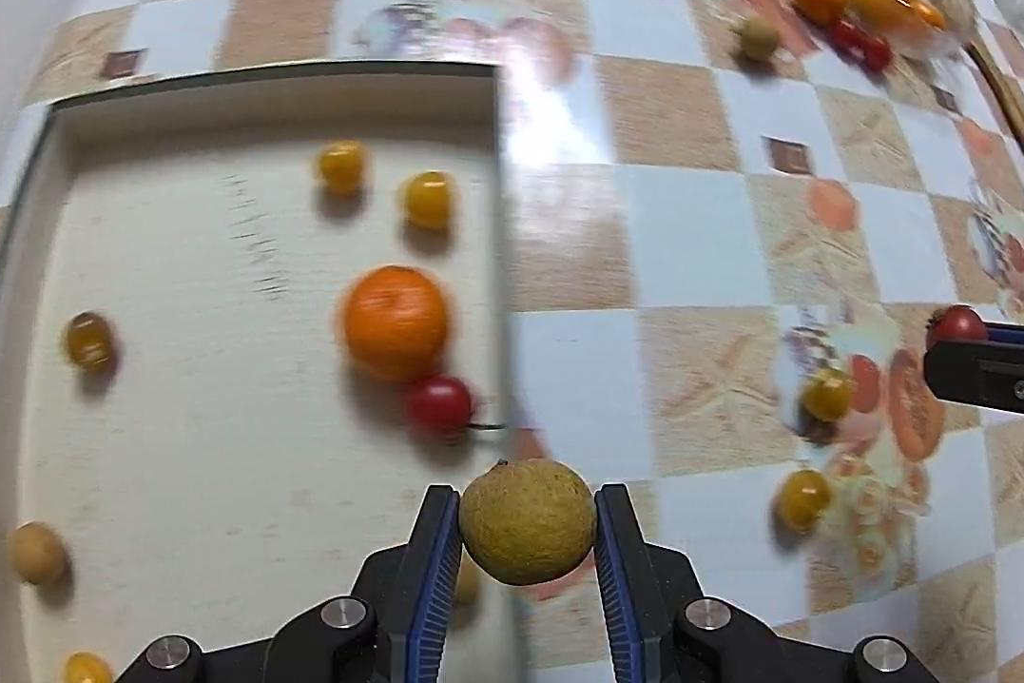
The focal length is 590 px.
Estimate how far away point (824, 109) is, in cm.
27.5
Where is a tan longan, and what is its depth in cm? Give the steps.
Pixel: (529, 522)
Edges: (521, 459), (533, 586)
Size in pixels = sqrt((533 - 521)**2 + (586 - 459)**2) = 128 px
Real size ~ 2.5 cm
Distance from the camera = focal length * real size / size in pixels = 590 * 2.5 / 128 = 11.5 cm
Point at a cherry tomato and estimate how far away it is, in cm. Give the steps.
Pixel: (439, 402)
Edges: (414, 423), (470, 389)
Size in pixels = sqrt((470 - 414)**2 + (423 - 389)**2) = 66 px
Real size ~ 2.1 cm
Distance from the camera = focal length * real size / size in pixels = 590 * 2.1 / 66 = 18.8 cm
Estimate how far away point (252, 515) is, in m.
0.185
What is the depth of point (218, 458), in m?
0.188
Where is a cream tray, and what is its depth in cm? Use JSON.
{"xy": [169, 368], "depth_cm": 19.4}
